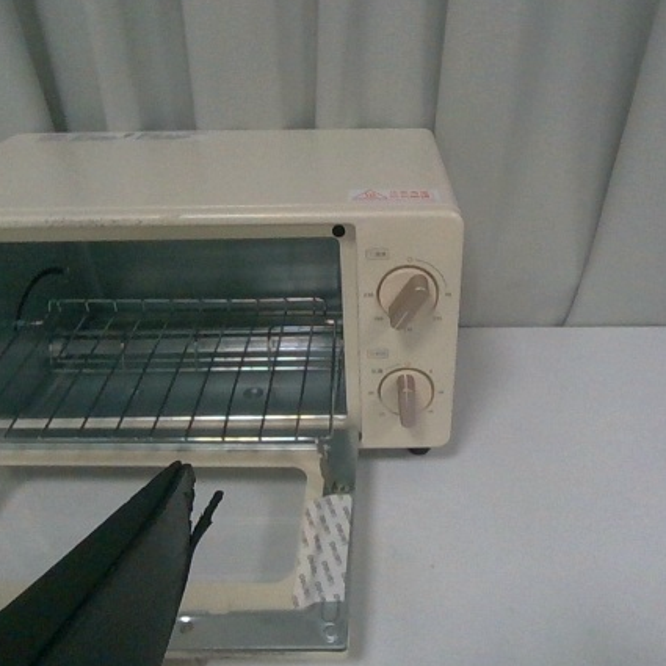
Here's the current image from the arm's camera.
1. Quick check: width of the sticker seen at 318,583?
About 2.7 cm.
